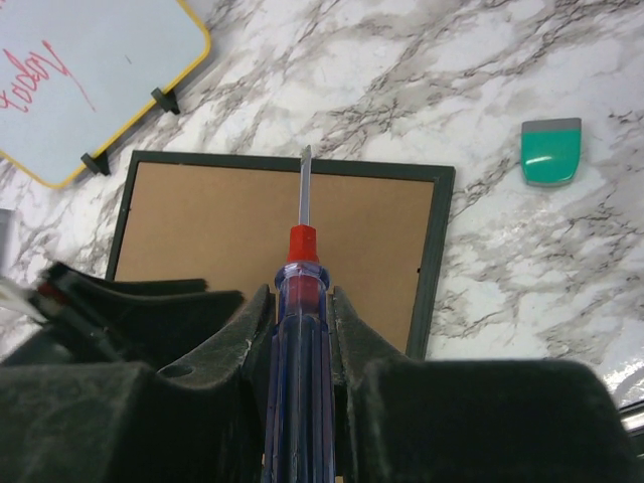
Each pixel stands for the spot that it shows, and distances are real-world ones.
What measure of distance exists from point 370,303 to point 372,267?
0.035 meters

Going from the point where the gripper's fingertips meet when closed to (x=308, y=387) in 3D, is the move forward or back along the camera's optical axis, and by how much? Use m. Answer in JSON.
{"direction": "back", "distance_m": 0.048}

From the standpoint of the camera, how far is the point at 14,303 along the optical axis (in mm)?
227

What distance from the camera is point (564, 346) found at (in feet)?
1.024

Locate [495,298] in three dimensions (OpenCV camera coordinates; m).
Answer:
(0.147, 0.047, 0.339)

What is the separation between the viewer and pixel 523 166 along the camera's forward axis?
0.325 m

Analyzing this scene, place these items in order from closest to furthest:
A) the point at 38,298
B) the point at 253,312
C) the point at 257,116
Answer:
the point at 253,312 → the point at 38,298 → the point at 257,116

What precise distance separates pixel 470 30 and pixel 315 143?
189 millimetres

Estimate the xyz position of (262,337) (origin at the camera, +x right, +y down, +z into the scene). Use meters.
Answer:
(-0.015, 0.023, 0.096)

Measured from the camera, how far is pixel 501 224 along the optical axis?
0.345 metres

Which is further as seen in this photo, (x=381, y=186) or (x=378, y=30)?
(x=378, y=30)

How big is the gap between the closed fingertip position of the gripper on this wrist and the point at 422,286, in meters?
0.227

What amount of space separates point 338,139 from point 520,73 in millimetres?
183

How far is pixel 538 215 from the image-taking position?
1.091 feet

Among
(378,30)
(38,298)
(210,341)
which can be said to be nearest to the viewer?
(210,341)

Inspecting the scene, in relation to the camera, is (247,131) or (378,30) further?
(247,131)

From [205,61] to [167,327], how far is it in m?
0.410

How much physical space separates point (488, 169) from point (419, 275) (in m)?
0.114

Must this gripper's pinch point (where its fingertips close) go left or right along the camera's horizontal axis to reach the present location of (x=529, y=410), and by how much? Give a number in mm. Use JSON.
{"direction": "right", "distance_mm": 23}

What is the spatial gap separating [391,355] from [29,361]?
0.251m

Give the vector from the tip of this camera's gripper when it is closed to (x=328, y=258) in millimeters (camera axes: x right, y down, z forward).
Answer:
(9, -6, 253)

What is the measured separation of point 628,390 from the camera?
0.291 m

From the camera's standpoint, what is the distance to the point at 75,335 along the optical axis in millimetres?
234

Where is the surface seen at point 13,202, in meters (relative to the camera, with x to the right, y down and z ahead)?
(-0.555, -0.074, 0.693)

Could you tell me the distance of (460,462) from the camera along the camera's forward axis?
0.030 metres

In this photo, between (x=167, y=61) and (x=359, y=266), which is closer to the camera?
(x=359, y=266)

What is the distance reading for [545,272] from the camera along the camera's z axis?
0.325 m
